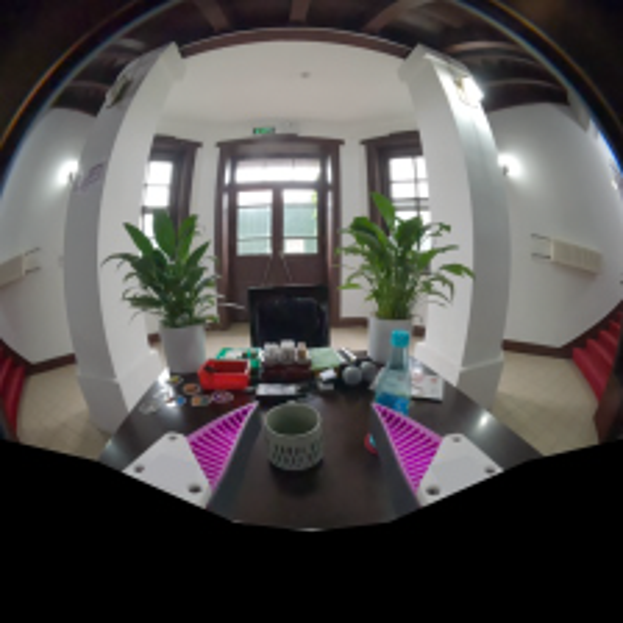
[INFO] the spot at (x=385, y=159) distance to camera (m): 3.36
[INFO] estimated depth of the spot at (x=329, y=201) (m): 3.77
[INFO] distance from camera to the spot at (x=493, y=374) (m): 1.16
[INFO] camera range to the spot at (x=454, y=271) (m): 0.72
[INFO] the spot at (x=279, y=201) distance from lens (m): 3.78
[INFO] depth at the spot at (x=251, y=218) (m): 3.79
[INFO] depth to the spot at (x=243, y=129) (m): 3.00
